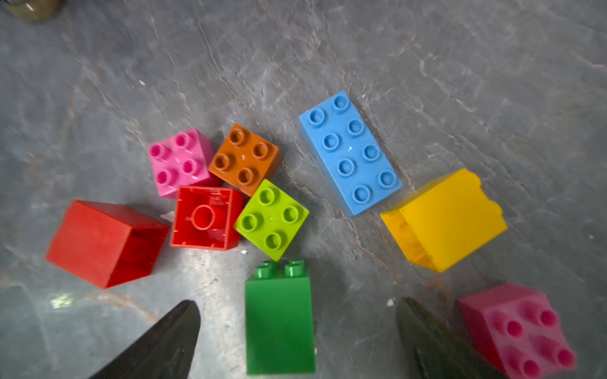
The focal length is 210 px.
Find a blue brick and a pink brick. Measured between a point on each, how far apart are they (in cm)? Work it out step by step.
Blue brick: at (338, 136), depth ≈ 12.2 cm
Pink brick: at (180, 155), depth ≈ 12.6 cm
Offset across the image ≈ 9.4 cm
Depth offset = 12.6 - 12.2 = 0.4 cm
Distance = √(offset across the image² + depth offset²) = √(9.4² + 0.4²) = 9.4 cm
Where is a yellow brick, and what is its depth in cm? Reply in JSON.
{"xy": [445, 220], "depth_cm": 10.0}
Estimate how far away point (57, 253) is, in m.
0.111
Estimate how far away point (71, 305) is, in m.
0.137
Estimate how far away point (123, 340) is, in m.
0.132
